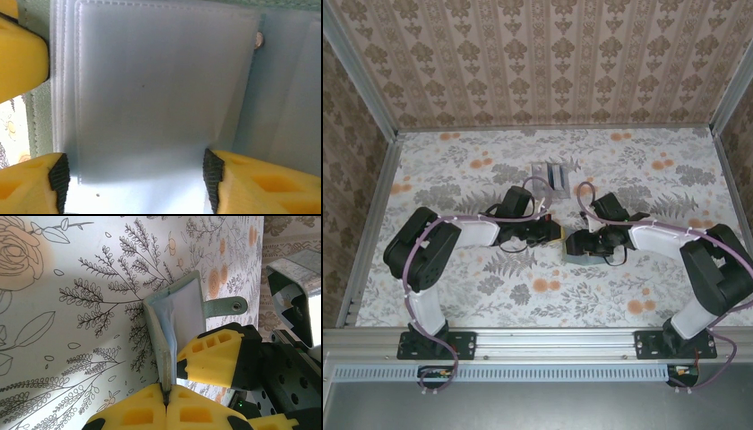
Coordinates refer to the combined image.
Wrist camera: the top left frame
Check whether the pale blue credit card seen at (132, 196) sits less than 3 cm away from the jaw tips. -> yes
